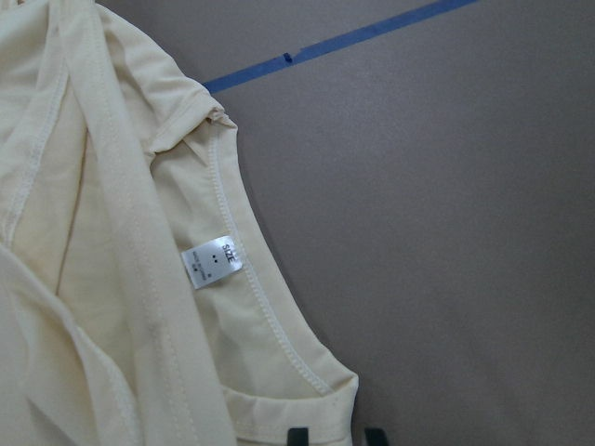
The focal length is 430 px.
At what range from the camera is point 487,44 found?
0.253 m

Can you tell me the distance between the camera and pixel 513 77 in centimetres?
24.2

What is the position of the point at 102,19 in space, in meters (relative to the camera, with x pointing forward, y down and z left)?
(0.274, -0.129, 0.125)

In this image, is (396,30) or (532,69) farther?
(396,30)

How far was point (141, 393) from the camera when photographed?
18.6cm

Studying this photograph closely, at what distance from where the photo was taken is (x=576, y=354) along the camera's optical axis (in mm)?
186

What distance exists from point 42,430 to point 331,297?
0.463 ft

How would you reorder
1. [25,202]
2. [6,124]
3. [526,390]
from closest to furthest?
1. [526,390]
2. [25,202]
3. [6,124]

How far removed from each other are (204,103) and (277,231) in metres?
0.086

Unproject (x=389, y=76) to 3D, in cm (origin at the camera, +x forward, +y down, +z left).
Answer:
(25.2, -8.5, -5.3)

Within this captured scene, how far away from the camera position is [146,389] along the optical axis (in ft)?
0.610

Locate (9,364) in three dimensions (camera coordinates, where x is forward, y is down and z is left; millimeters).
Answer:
(199, 67, 134)

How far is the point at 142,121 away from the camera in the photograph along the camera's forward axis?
25.2 cm

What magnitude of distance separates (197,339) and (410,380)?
9.6 centimetres

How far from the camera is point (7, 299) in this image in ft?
0.695

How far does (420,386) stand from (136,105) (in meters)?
0.219

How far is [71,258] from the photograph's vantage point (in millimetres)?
219

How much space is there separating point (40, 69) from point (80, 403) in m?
0.200

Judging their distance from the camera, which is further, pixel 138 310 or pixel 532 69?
pixel 532 69

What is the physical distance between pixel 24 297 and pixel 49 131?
9.7 cm

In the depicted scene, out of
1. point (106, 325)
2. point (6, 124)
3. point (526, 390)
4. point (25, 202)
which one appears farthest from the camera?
point (6, 124)

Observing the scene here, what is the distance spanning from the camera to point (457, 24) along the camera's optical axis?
26.0cm
